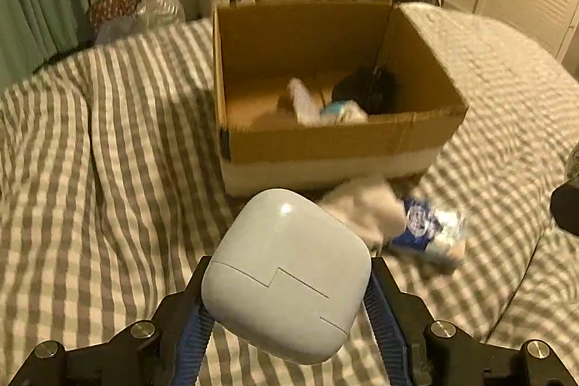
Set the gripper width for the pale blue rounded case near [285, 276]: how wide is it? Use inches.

1.8in

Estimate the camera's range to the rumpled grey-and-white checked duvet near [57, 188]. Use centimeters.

24.0cm

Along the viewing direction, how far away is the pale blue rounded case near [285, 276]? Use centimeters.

8.9cm

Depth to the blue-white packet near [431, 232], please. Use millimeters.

286mm

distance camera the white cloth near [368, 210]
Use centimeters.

27.0cm

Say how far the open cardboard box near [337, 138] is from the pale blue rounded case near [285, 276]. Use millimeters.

180mm

